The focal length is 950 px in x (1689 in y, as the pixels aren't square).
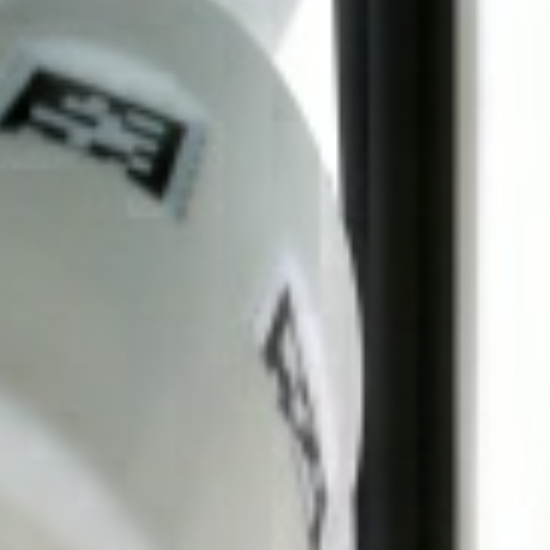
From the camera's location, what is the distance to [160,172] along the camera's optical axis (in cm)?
12.3

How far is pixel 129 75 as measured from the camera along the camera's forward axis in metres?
0.135

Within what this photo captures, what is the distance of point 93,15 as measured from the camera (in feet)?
0.475

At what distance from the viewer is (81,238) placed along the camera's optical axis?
0.352 feet

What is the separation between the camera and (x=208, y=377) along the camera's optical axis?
10.7 centimetres

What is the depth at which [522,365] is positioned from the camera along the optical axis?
203mm

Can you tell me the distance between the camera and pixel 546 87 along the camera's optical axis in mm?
195

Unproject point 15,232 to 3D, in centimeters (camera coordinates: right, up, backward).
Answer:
(-2.6, 0.2, -10.4)

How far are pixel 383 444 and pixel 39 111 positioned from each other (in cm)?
13.1

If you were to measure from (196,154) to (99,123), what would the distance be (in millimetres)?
13

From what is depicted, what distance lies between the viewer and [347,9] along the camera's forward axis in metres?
0.225

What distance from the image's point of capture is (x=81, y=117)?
4.87 inches

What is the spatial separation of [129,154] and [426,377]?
127 millimetres

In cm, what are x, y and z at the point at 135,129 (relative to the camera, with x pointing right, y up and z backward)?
(-1.7, 1.0, -12.7)

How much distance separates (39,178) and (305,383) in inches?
1.52

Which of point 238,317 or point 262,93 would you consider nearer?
point 238,317

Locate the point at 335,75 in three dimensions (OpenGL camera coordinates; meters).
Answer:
(0.014, 0.026, -0.221)

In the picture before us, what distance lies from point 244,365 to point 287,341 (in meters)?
0.015

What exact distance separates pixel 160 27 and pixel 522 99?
0.084 meters
